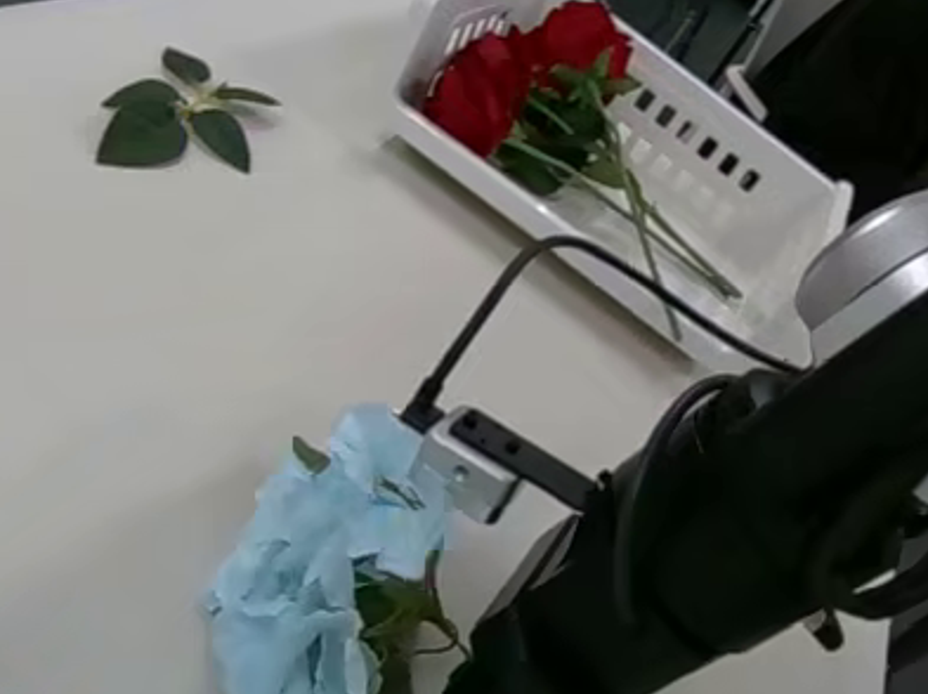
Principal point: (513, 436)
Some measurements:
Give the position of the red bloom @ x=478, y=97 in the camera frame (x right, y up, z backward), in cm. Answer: -2.8, 25.9, -70.5
